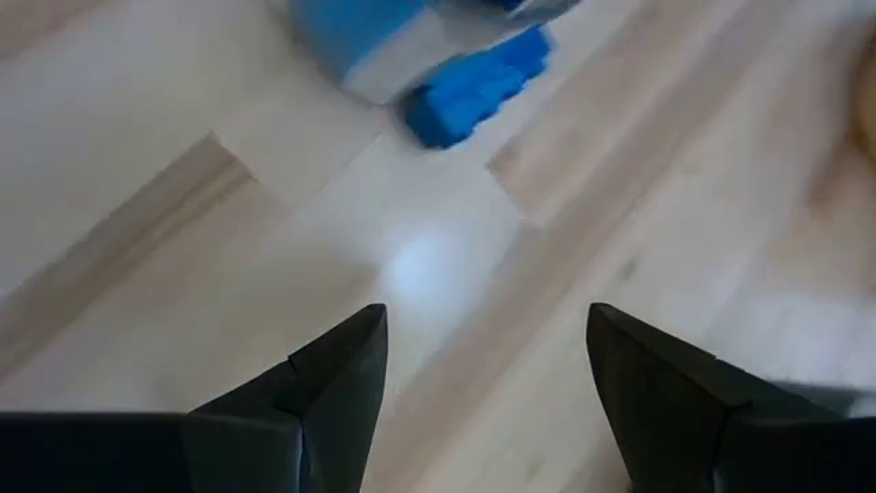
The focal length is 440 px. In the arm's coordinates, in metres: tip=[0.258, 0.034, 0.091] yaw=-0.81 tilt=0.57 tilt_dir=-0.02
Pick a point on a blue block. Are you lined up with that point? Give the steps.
Blue block: pixel (479, 80)
Going straight down, the gripper lands at: (386, 298)
Offset right in the image ≈ 0.025 m
Offset up in the image ≈ 0.085 m
Image right, in the arm's axes = (cos(yaw), sin(yaw)) = (cos(-0.81), sin(-0.81)) = (0.689, -0.724)
Image up, in the arm's axes = (-sin(yaw), cos(yaw)) = (0.724, 0.689)
Move = offset right × image right + offset up × image up = 0.025 × (0.689, -0.724) + 0.085 × (0.724, 0.689) = (0.079, 0.040) m
Target = tip + move = (0.258, 0.034) + (0.079, 0.040) = (0.337, 0.074) m
Length of the move = √(0.079² + 0.040²) = 0.089 m
Lined up (within 0.02 m)? 0.089 ≥ 0.02, so no
